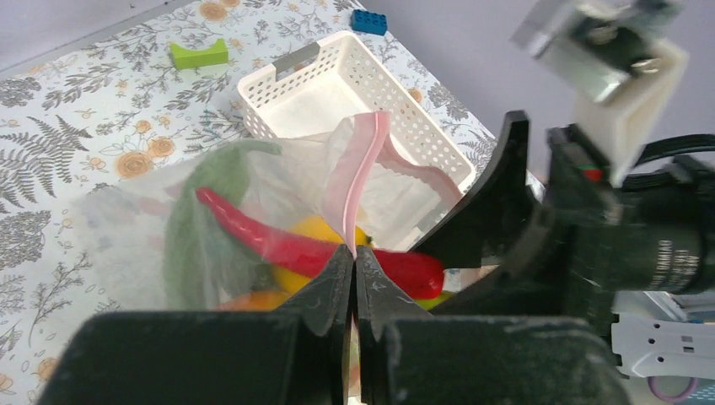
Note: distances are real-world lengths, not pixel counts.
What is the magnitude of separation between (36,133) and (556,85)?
2.458 ft

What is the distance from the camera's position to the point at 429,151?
573mm

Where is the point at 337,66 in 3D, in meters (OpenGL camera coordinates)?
(-0.036, 0.231, -0.596)

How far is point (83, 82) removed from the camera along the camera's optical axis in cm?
47.5

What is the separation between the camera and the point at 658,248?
0.151 meters

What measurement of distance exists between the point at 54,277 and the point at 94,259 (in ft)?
0.129

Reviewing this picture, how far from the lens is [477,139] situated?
67.1 cm

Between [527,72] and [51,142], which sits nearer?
[51,142]

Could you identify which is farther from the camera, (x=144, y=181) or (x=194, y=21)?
(x=194, y=21)

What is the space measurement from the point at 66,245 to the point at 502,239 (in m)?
0.460

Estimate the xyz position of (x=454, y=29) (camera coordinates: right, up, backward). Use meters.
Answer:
(0.170, 0.316, -0.646)

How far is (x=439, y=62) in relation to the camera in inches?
27.75

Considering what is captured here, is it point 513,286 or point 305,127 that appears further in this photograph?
point 305,127

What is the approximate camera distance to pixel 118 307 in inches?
15.87

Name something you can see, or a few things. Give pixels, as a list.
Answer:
- pink zipper [362, 159]

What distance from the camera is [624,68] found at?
130 millimetres

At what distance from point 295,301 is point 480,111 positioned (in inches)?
27.86

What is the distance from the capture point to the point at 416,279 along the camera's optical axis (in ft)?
0.726
